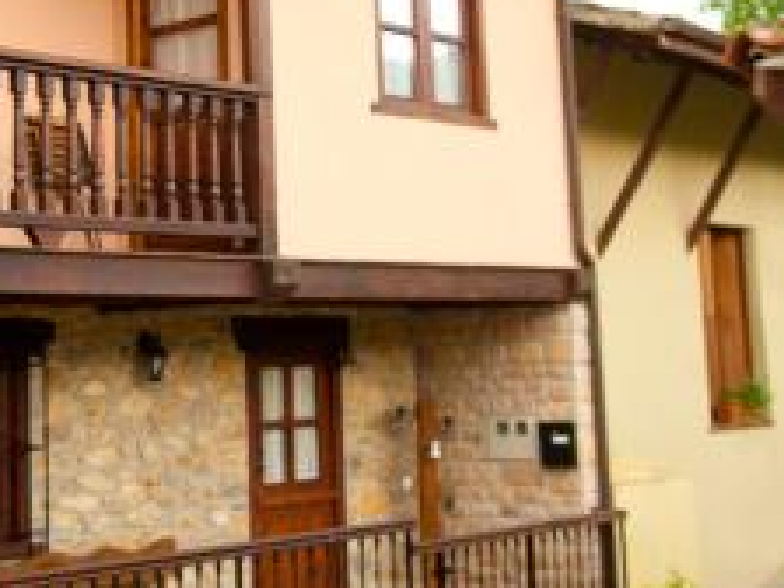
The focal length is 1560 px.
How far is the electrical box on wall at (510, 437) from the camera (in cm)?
1112.1
